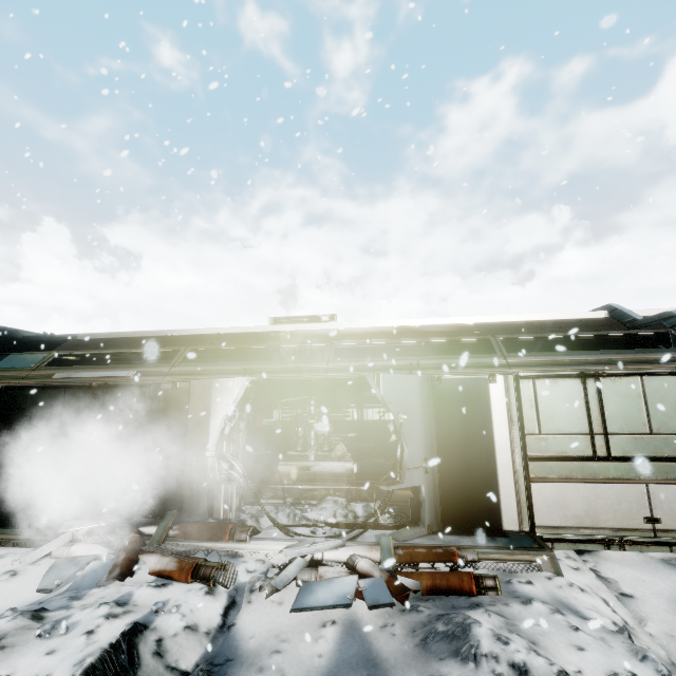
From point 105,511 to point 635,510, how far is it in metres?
9.40

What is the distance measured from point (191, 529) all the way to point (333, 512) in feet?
8.41

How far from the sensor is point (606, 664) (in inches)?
115

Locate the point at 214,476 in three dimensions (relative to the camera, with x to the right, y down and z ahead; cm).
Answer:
(-223, 252, 612)

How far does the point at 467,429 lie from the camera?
6230 millimetres

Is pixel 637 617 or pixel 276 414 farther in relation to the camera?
pixel 276 414

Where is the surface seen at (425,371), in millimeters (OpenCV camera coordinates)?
(1732, 661, 6719)

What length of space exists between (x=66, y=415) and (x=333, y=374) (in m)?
5.73

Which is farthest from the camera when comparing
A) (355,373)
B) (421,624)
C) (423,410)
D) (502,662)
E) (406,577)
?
(355,373)

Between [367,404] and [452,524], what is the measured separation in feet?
28.5

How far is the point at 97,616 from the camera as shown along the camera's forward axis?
3689 millimetres

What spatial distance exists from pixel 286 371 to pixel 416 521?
373cm

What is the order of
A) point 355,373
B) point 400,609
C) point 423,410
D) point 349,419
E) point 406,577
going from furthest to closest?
1. point 349,419
2. point 355,373
3. point 423,410
4. point 406,577
5. point 400,609

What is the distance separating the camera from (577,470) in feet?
18.9

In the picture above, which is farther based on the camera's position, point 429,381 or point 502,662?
point 429,381

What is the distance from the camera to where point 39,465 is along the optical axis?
7031 millimetres

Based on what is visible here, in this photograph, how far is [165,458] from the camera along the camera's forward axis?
6.95 m

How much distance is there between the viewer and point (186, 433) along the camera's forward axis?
6602mm

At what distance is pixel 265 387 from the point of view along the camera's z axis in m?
14.3

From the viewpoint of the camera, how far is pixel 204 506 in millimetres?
6402

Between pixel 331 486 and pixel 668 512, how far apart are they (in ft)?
25.6

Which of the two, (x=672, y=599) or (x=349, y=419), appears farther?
(x=349, y=419)

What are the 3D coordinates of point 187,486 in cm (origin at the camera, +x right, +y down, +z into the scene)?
(-284, 280, 638)
